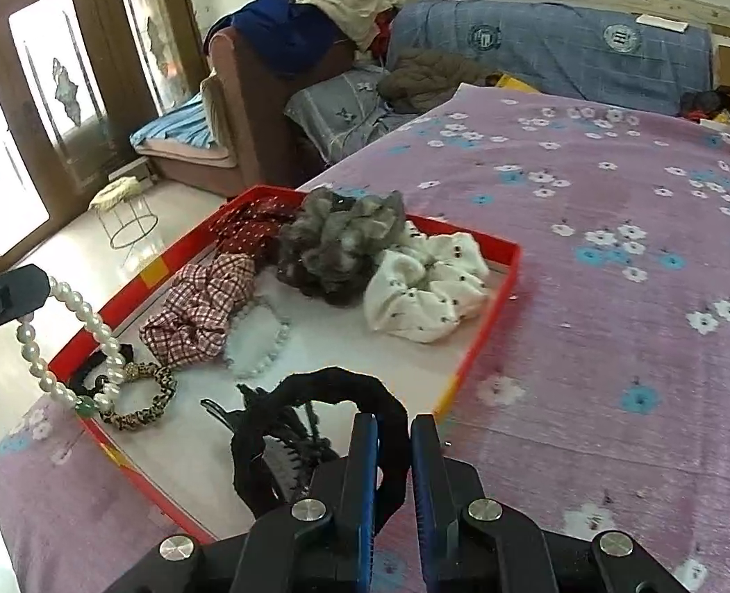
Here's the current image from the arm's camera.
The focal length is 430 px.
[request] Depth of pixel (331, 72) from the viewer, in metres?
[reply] The camera is 1.774 m from pixel (331, 72).
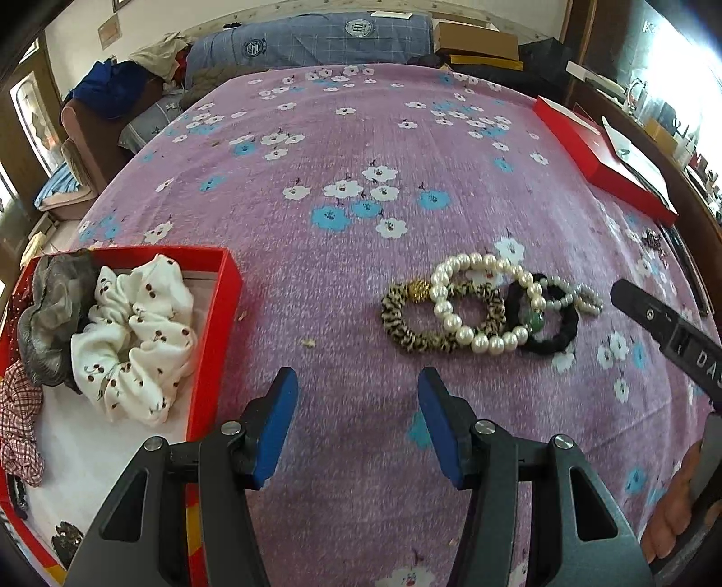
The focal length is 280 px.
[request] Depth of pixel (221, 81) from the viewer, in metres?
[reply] The camera is 0.990 m from pixel (221, 81).
